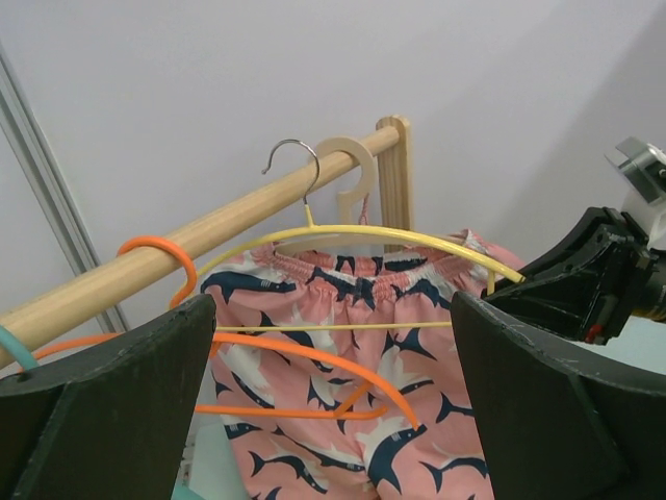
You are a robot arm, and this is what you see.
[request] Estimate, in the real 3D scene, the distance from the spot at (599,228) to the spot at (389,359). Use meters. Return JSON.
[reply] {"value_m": 0.294}
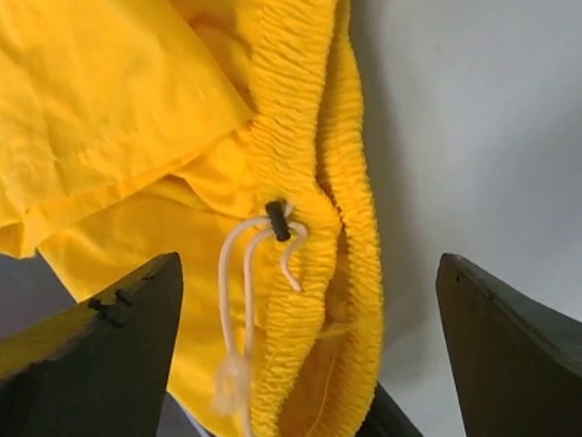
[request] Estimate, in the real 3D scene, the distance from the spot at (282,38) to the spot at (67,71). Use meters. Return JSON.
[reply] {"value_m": 0.141}
